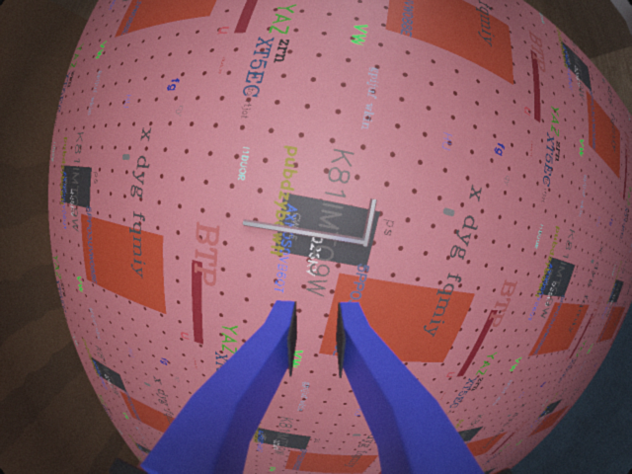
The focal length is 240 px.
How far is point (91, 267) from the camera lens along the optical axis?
178 mm

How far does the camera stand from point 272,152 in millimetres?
153

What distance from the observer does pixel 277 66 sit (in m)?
0.14

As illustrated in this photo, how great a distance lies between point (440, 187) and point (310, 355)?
0.17m

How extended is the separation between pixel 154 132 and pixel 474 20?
28.7 centimetres

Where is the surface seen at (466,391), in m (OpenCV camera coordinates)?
(0.171, 0.176, 0.200)

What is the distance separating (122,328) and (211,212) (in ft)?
0.59

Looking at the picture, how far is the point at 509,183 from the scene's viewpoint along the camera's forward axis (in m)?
0.15

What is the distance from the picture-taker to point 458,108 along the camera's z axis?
14.1 cm

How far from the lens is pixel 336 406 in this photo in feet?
0.67

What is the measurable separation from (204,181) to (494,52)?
0.26 meters

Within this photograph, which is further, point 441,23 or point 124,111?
point 124,111

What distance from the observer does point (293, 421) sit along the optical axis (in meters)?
0.21

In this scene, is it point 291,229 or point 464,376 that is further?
point 464,376

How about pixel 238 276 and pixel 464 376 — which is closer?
pixel 238 276

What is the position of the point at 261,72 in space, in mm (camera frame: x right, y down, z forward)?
(-38, -114, 140)

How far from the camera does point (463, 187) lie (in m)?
0.15
